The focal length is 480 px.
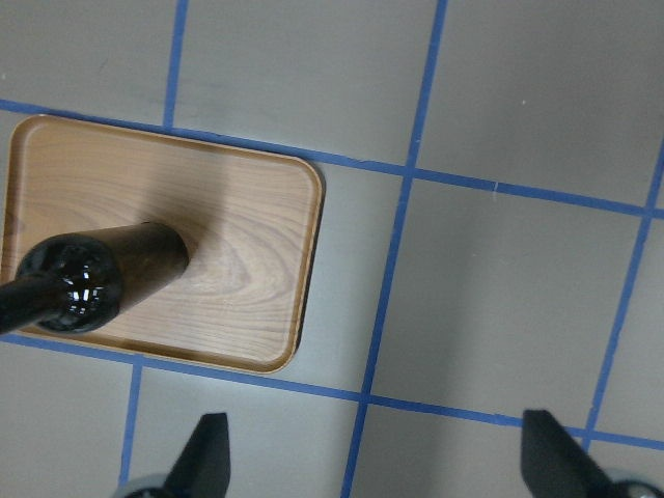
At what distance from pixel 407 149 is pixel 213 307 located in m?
0.26

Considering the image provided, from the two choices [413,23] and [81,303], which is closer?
[81,303]

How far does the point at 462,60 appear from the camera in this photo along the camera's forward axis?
18.24 inches

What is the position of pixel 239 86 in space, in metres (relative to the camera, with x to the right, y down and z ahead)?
(-0.095, -0.158, 0.470)

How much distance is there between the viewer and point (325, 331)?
50.3cm

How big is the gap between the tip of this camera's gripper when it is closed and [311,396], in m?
0.37

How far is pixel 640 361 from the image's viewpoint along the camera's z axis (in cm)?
50.2

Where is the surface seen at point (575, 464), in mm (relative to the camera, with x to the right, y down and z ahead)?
(58, 52, 116)

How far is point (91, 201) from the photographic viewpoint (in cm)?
48.6

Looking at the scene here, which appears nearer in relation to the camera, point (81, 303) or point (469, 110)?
point (81, 303)

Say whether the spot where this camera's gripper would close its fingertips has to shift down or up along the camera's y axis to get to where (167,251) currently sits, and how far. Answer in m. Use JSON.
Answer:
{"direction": "up", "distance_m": 0.055}

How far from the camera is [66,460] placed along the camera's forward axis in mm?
528

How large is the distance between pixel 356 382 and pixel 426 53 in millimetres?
340

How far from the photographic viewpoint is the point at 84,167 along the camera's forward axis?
0.48m

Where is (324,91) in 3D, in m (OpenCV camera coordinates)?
(-0.012, -0.153, 0.469)

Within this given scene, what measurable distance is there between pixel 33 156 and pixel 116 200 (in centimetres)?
9.3

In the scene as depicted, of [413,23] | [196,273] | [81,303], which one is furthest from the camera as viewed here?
[196,273]

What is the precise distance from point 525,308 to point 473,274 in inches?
2.58

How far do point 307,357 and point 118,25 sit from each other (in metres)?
0.38

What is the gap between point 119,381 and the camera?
0.51 m

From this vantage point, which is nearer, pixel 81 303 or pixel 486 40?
pixel 81 303

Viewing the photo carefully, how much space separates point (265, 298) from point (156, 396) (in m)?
0.16

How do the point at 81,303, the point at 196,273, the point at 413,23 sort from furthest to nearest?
the point at 196,273
the point at 413,23
the point at 81,303

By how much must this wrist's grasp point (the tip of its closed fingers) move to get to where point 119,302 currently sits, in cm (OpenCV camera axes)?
(-17.0, -1.9, 18.9)

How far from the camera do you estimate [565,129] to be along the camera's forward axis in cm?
47.1

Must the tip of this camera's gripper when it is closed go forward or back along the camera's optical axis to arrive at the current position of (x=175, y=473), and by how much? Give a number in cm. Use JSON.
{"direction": "back", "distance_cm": 4.7}

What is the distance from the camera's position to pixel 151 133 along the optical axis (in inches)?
18.44
